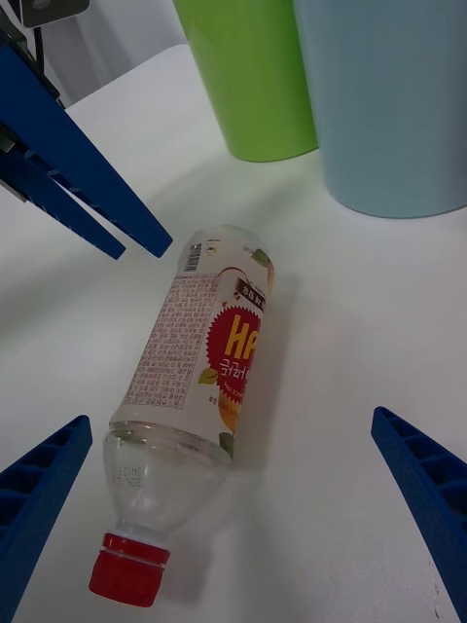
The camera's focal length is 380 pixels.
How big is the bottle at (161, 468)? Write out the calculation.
Real size ~ 20.7 cm
Edges: (122, 601), (234, 227)
Apparent size = sqrt((234 - 122)**2 + (601 - 227)**2) = 390 px
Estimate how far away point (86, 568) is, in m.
0.215
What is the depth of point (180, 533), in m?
0.210
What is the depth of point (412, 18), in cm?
19.9
